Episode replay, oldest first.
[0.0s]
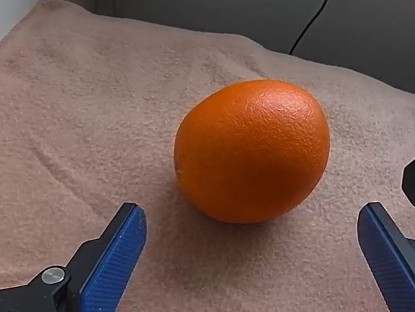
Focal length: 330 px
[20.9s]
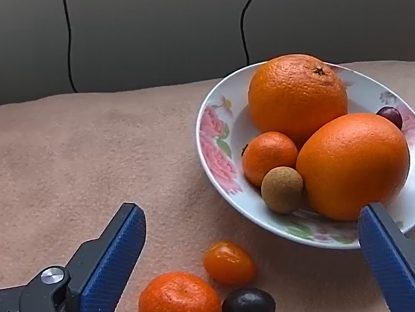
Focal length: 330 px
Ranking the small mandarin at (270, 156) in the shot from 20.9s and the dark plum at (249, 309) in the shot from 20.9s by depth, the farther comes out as the small mandarin.
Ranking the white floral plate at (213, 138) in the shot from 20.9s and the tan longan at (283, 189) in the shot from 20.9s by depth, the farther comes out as the white floral plate.
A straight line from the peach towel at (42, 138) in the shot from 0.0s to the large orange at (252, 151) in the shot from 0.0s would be 113 millimeters long.
